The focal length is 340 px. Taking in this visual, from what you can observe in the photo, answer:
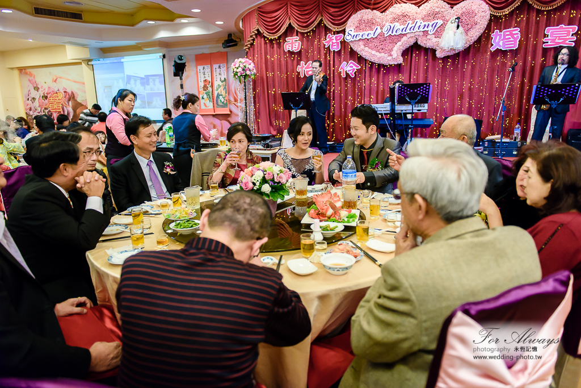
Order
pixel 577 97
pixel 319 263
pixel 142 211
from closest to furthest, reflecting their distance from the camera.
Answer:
1. pixel 319 263
2. pixel 142 211
3. pixel 577 97

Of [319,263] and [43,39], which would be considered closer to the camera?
[319,263]

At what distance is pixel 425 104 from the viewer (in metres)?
6.04

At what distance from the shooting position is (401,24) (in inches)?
261

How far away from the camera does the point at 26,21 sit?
7.69 m

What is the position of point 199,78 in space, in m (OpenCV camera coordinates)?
(-2.54, -3.23, 9.61)

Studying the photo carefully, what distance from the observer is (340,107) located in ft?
25.4

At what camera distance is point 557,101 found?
5293mm

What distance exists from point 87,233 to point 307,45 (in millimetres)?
6949

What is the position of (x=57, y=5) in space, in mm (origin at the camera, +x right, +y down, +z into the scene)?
(-5135, -4130, 7562)

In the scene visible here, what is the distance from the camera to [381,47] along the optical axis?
22.9 ft

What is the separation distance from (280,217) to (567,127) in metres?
6.61

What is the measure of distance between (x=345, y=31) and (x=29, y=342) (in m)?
7.44

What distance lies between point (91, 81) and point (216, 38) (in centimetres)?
466

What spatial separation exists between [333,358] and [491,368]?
29.1 inches

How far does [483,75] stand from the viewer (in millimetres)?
6535

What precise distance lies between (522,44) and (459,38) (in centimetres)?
110

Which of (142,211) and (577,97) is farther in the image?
(577,97)

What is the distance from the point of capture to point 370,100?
7.47 metres

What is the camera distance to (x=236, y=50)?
359 inches

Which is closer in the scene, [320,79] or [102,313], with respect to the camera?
[102,313]

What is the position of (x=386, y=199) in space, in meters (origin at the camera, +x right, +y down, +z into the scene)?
(0.69, 0.04, 2.46)

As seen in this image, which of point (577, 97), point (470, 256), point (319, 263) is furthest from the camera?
point (577, 97)
